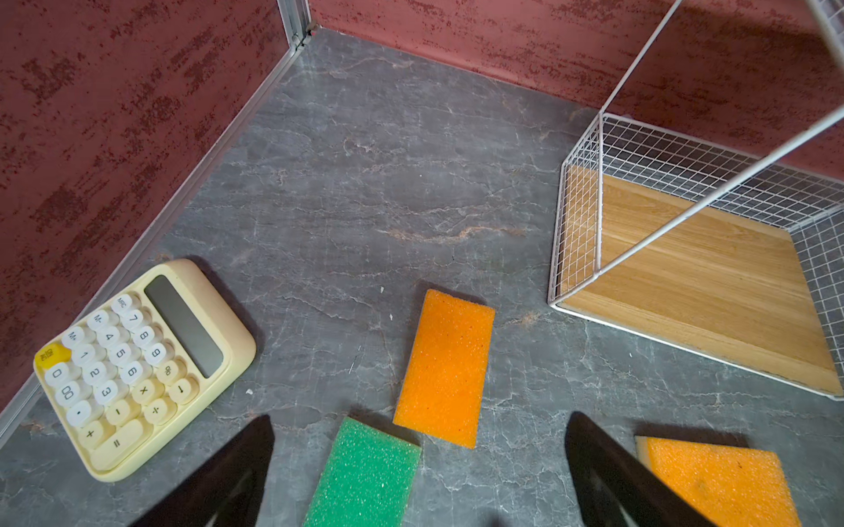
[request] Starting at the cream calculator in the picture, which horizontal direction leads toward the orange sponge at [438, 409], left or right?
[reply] right
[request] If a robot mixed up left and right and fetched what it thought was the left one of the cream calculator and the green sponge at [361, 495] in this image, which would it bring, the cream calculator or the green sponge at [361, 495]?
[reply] the green sponge
